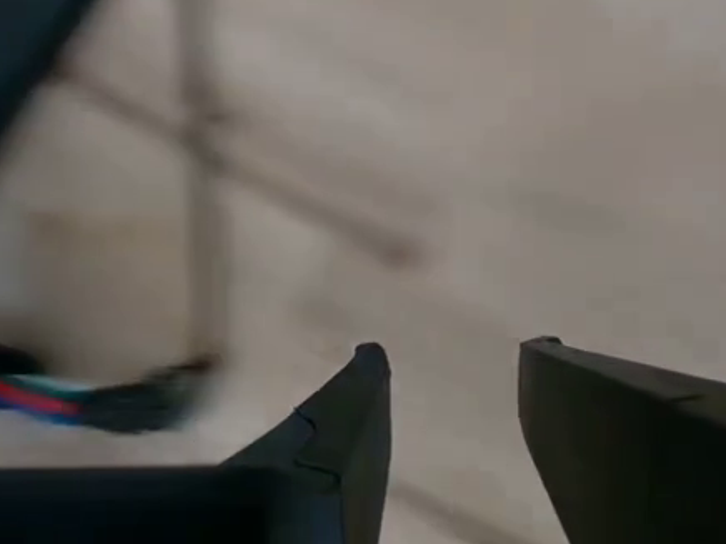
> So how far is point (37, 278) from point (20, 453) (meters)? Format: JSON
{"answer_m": 0.083}
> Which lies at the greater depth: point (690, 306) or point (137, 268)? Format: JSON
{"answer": "point (137, 268)"}
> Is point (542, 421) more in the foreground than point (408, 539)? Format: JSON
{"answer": true}
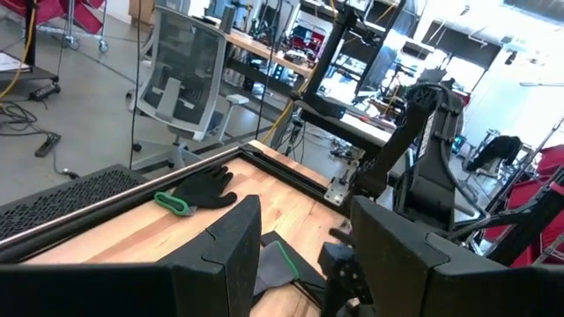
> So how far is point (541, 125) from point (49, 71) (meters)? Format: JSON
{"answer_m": 5.967}
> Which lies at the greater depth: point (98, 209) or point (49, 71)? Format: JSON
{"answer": "point (49, 71)"}
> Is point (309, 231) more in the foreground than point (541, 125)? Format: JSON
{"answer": true}
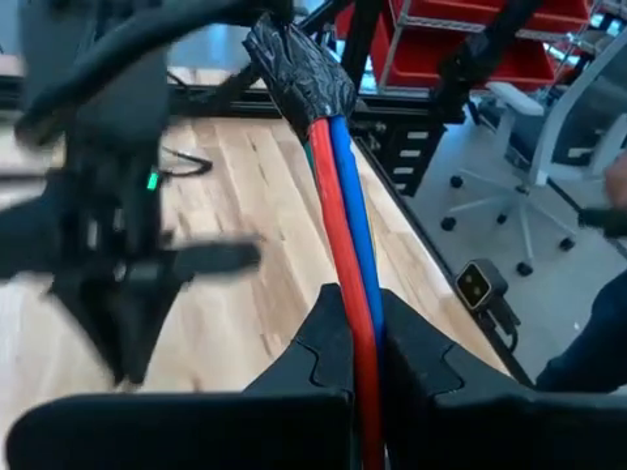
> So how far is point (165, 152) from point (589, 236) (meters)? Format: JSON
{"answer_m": 2.226}
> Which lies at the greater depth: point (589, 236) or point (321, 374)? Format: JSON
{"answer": "point (589, 236)"}
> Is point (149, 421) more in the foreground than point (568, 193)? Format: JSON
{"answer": true}
